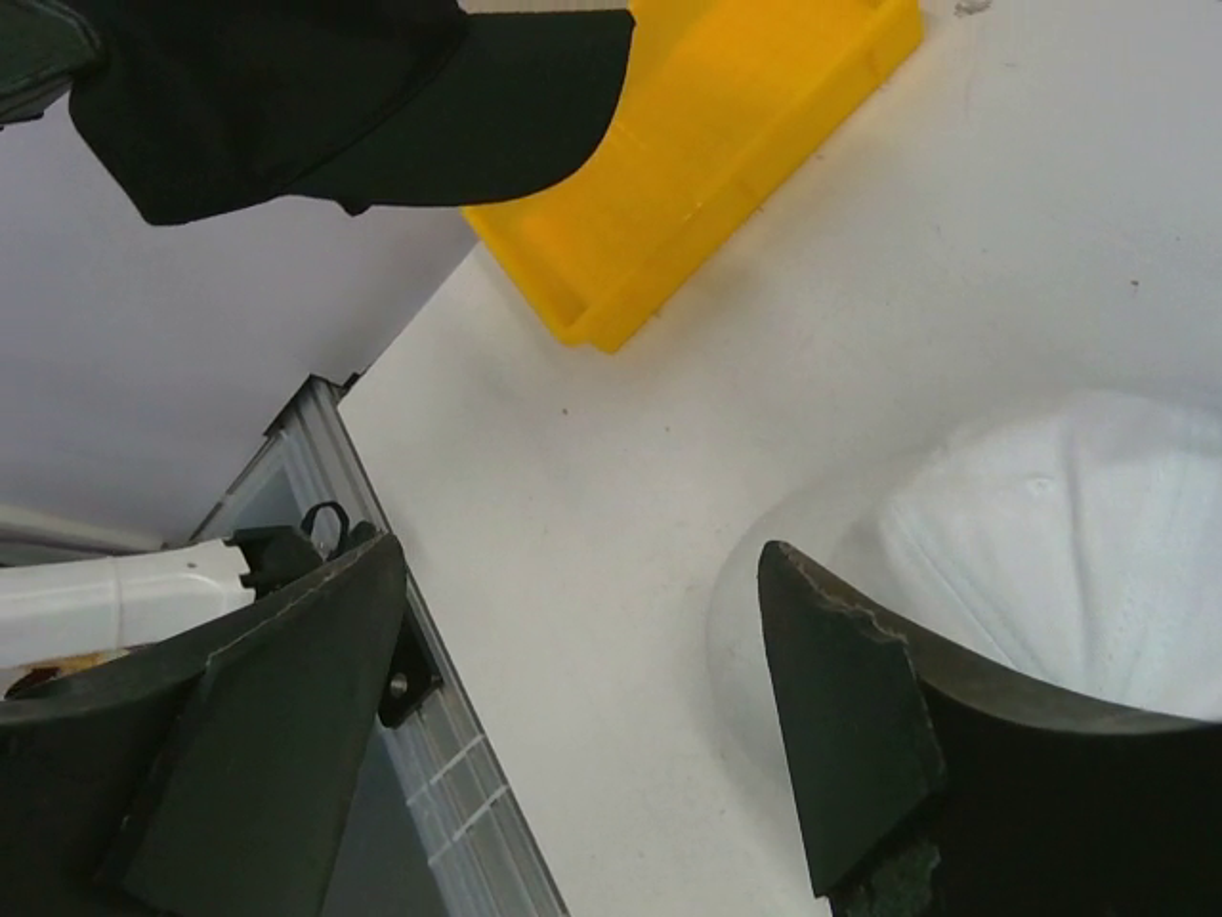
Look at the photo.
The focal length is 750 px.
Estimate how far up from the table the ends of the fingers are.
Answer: 35.6 cm.
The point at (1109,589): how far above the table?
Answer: 25.5 cm.
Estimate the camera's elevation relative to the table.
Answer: 47.6 cm.
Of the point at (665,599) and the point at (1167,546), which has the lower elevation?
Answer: The point at (665,599).
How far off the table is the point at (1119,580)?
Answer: 25.5 cm.
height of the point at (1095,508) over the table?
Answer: 25.1 cm.
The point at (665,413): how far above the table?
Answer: 0.0 cm.
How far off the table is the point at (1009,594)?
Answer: 25.6 cm.
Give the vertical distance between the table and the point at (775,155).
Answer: 3.8 cm.
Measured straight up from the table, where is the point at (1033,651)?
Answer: 25.7 cm.
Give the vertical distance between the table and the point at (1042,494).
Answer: 24.9 cm.
